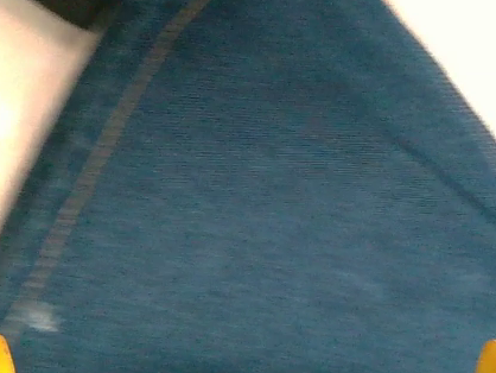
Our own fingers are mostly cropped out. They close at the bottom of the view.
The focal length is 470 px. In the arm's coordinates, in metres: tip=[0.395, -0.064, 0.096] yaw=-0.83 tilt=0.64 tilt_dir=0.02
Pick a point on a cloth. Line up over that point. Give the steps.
Cloth: at (269, 239)
Going straight down, the gripper lands at: (143, 289)
Error right in the picture ≈ 0.050 m
Error up in the picture ≈ 0.016 m
Picture right, in the arm's axes = (cos(yaw), sin(yaw)) = (cos(-0.83), sin(-0.83)) = (0.675, -0.738)
Picture up, in the arm's axes = (-sin(yaw), cos(yaw)) = (0.738, 0.675)
Move = error right × picture right + error up × picture up = 0.050 × (0.675, -0.738) + 0.016 × (0.738, 0.675) = (0.046, -0.026) m
Target = tip + move = (0.395, -0.064) + (0.046, -0.026) = (0.441, -0.090) m
Distance to move = √(0.046² + (-0.026)²) = 0.053 m
Lined up to begin with (within 0.02 m)? 0.053 ≥ 0.02, so no
